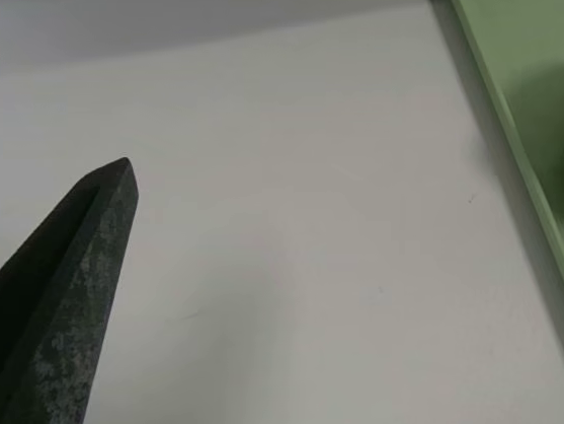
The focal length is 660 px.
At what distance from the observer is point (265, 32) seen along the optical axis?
0.31 meters

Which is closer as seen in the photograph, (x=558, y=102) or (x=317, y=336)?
(x=317, y=336)

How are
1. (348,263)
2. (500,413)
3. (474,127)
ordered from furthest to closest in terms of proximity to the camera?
(474,127)
(348,263)
(500,413)

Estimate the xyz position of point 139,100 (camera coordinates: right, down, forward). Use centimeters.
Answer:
(-6.3, -5.0, 29.6)

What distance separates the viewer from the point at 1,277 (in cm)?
9.1

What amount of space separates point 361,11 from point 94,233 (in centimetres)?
24.6

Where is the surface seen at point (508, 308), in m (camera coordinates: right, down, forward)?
(0.090, 0.038, 0.254)

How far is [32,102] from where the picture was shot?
0.973ft

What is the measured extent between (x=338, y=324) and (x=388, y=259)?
34mm

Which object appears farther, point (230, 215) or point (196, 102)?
point (196, 102)

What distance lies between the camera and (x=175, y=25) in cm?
31.3

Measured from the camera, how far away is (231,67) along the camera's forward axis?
30.3 cm

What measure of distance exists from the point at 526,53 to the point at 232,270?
172mm

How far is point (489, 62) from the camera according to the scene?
0.30 m

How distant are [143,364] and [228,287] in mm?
43

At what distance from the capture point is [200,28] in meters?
0.31

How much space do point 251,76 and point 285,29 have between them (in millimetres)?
31

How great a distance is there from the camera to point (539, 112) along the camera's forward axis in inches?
11.38

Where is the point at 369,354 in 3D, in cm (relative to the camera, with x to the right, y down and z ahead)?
(3.4, 5.4, 24.8)

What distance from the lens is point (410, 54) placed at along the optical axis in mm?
306

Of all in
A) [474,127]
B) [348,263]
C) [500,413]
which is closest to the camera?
[500,413]

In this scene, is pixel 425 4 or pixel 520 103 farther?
pixel 425 4

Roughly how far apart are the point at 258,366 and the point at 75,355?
160 millimetres
